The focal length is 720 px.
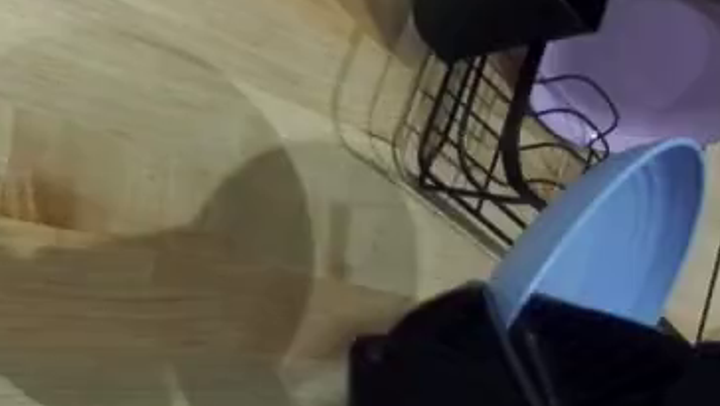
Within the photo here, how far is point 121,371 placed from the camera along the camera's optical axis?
0.33 meters

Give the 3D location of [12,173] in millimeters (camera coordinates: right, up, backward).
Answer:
(-145, 12, -298)

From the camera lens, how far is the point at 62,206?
31.2 cm

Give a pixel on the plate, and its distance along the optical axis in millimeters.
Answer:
(608, 236), 228 millimeters

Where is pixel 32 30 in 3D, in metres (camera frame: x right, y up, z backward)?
(-0.138, 0.072, -0.307)

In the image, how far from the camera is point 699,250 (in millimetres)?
780

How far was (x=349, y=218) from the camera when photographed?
430 mm

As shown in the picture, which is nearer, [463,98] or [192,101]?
[192,101]

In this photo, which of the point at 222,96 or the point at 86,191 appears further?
the point at 222,96

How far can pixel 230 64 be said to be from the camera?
0.38 m

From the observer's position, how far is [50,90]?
311 millimetres

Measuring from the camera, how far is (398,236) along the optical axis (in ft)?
1.51

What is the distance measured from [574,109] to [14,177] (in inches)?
15.90

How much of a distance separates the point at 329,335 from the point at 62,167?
0.18 meters

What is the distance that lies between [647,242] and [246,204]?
0.21 metres

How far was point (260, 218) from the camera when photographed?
38.5cm

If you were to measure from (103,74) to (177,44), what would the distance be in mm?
42

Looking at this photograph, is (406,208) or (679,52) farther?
(679,52)
